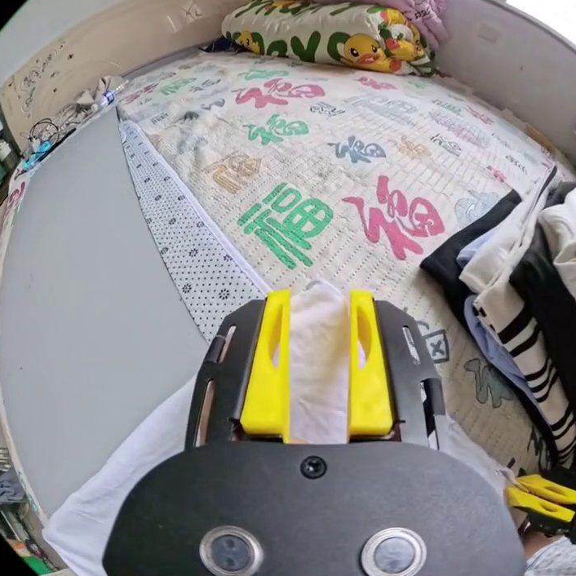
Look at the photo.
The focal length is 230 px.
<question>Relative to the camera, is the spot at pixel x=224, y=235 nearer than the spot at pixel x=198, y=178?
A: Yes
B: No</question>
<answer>A</answer>
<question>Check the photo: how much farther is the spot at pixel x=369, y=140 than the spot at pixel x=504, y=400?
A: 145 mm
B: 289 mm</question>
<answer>B</answer>
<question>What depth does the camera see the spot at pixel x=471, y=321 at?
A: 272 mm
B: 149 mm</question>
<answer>A</answer>
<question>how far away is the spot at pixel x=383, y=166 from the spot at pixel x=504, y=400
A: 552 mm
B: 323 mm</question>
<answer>A</answer>
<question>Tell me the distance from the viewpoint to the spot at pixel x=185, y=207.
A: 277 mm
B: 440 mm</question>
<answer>B</answer>
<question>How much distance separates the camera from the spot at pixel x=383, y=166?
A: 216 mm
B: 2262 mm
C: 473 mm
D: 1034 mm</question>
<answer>C</answer>
